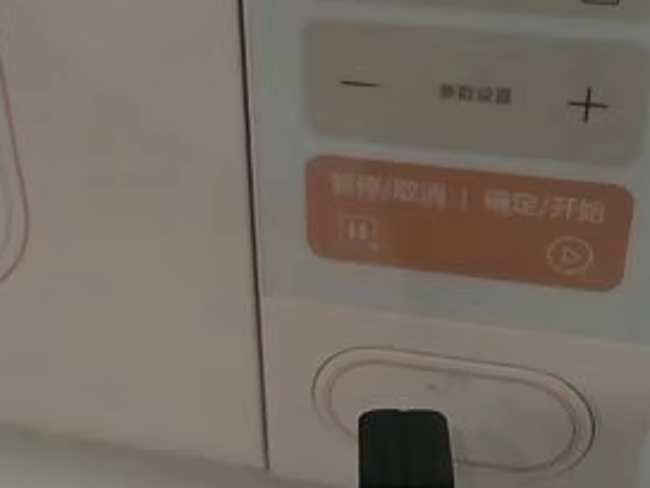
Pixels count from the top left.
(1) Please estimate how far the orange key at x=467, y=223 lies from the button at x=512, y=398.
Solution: 4.2 cm
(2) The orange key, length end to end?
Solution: 5.9 cm
